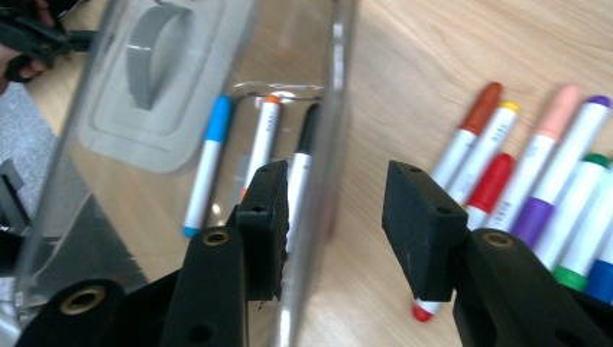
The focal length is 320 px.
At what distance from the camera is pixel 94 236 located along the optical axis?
325 millimetres

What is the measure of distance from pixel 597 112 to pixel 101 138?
0.45 meters

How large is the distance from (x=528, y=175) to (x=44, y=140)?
5.254ft

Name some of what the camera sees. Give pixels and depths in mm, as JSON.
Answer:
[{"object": "loose markers", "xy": [535, 166], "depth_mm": 221}]

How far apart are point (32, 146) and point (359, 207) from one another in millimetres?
1536

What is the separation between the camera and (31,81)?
0.40 meters

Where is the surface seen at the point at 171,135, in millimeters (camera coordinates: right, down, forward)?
(-137, -38, 318)

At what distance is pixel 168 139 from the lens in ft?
1.04

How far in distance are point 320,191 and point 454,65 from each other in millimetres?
198

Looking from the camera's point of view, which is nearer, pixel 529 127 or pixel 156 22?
pixel 529 127

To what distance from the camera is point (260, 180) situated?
0.09 metres

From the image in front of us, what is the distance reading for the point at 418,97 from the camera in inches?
10.56

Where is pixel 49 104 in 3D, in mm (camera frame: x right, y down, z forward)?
(-316, -84, 385)

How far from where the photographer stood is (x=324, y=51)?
30.2 cm

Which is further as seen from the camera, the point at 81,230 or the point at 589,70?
the point at 81,230

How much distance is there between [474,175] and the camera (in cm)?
23.0

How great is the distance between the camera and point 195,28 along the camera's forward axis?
338 mm
